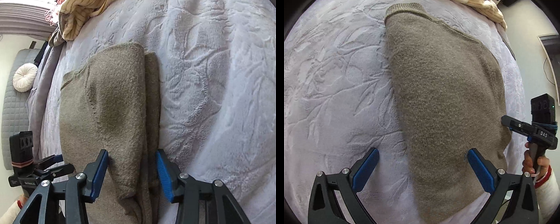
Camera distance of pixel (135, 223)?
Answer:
about 0.089 m
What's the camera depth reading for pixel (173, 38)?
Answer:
about 0.108 m
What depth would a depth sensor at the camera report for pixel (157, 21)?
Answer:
about 0.122 m
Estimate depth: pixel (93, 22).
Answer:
about 0.255 m
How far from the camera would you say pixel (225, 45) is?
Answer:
about 0.073 m
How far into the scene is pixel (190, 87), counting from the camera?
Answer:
about 0.092 m
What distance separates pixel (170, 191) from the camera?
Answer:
about 0.064 m
